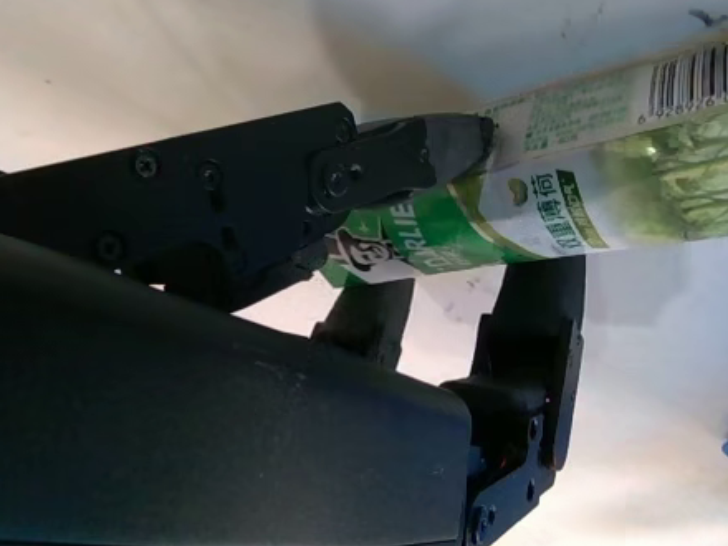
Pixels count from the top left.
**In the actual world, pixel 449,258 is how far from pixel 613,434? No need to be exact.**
21cm

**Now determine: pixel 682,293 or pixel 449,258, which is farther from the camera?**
pixel 682,293

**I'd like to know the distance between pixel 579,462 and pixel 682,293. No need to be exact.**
17cm

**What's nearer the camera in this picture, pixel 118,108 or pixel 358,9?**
pixel 358,9

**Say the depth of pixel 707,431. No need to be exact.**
28cm

